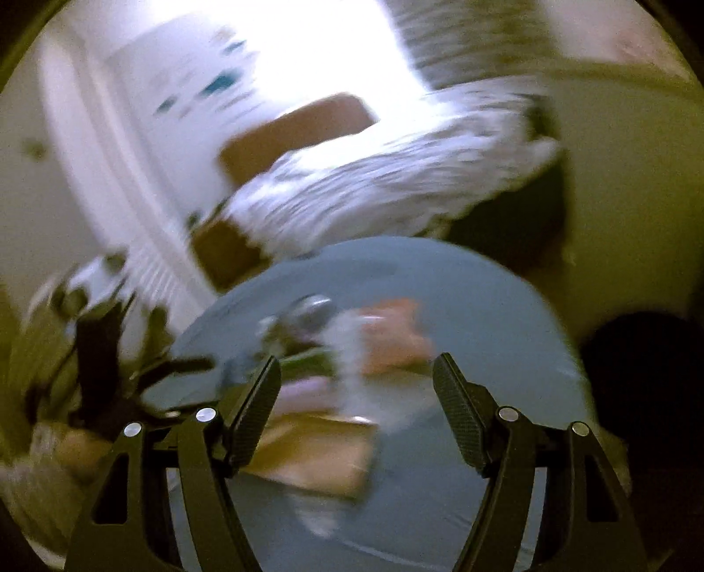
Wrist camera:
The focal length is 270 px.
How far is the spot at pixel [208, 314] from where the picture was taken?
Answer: 17.0 inches.
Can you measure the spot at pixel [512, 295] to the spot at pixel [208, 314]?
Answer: 17.8 inches.
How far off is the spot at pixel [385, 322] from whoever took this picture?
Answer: 9.2 inches.
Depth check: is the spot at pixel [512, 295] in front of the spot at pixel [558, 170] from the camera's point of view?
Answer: Yep.
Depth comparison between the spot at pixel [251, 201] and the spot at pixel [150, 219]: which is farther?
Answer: The spot at pixel [251, 201].
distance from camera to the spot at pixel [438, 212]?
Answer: 25.2 inches.
